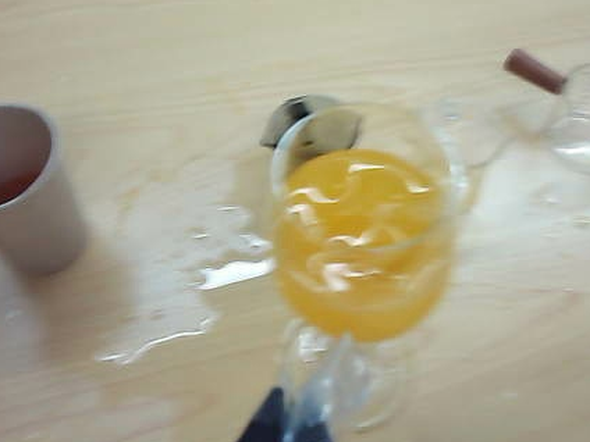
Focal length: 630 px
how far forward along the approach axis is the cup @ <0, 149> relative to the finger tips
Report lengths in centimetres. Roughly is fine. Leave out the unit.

27

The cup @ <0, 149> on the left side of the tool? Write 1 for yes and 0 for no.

1

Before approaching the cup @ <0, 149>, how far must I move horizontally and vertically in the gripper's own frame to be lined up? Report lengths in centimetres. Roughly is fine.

left: 21; down: 10

